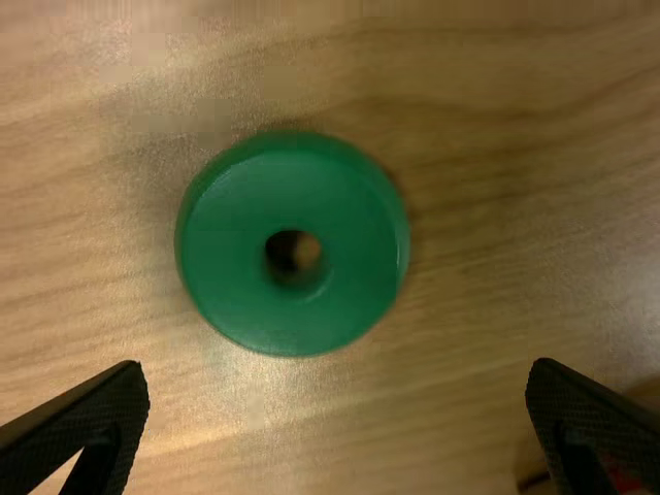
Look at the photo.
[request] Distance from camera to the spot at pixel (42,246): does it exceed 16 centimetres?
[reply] nope
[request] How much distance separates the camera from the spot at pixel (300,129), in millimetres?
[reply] 104
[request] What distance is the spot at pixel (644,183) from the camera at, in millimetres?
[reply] 112
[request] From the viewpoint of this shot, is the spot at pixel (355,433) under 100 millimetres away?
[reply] nope
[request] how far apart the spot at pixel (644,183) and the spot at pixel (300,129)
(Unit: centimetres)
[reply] 9.7
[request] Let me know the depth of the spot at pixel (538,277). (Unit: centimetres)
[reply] 12.0
